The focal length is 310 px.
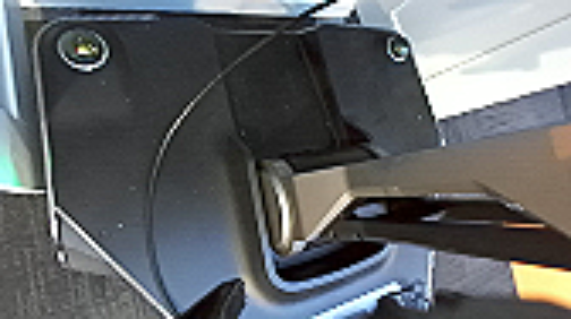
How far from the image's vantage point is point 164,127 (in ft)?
1.335

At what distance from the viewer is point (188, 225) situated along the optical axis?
1.275 feet

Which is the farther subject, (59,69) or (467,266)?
(467,266)

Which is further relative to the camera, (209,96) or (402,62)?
(402,62)

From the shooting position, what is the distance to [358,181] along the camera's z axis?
0.863 feet

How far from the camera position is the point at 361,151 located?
0.427m

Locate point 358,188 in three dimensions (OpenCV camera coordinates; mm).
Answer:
(67, 18, 265)

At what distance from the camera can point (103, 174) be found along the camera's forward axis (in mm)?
365

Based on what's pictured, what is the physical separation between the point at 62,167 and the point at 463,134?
3.935 feet

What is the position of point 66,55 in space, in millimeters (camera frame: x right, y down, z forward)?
(-264, -138, 371)

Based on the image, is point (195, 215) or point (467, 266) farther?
point (467, 266)

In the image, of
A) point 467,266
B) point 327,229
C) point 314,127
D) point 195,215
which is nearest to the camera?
point 327,229

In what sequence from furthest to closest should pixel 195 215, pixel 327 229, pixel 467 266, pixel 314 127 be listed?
pixel 467 266 > pixel 314 127 > pixel 195 215 > pixel 327 229

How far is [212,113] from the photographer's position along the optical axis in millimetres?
438

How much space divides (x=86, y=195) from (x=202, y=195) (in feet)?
0.434

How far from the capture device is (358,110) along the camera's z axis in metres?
0.548

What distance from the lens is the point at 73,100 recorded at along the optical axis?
1.216ft

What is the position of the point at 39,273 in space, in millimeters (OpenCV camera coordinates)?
(-450, 195, 560)

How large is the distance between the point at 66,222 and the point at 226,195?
184 millimetres

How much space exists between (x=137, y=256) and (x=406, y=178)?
31.1 centimetres

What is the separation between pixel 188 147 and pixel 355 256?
29.7cm

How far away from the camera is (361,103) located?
0.555 metres

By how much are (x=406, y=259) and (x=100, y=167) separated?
1.571 ft
